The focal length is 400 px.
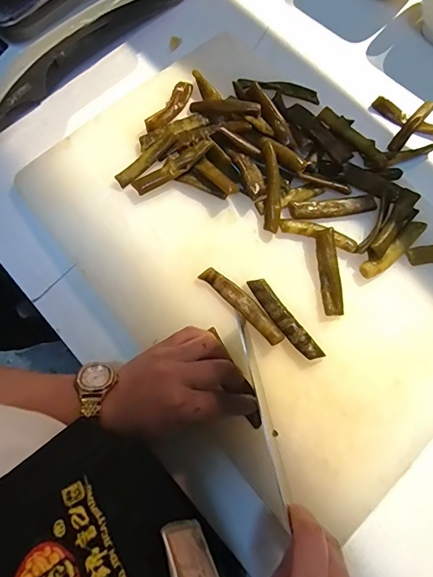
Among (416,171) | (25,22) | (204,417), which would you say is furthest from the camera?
(416,171)

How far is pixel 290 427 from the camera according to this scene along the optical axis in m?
0.385

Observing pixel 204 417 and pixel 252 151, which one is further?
pixel 252 151

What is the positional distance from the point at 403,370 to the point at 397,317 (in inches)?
1.95

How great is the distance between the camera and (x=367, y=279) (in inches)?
16.16

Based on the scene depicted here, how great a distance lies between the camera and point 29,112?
0.462 meters

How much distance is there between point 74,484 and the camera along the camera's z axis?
23.9cm

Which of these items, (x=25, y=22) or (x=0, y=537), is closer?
(x=0, y=537)

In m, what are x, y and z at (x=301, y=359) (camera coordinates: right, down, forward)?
(0.080, 0.063, 0.396)

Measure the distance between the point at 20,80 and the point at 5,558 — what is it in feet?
1.400

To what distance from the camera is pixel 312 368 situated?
1.298ft

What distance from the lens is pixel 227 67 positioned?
1.565 ft

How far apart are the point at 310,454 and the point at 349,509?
0.168 feet

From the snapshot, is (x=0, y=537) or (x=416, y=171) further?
(x=416, y=171)

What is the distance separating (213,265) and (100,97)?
0.881 feet

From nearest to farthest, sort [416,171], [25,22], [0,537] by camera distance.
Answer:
[0,537], [25,22], [416,171]

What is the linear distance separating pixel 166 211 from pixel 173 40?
0.250 meters

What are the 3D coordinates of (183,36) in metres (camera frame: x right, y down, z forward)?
(-0.043, -0.331, 0.482)

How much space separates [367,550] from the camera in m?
0.393

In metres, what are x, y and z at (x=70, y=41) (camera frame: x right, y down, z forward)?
(-0.168, -0.284, 0.421)

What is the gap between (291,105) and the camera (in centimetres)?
43.2

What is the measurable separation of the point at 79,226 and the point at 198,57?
0.262 meters

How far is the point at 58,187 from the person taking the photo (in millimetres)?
426
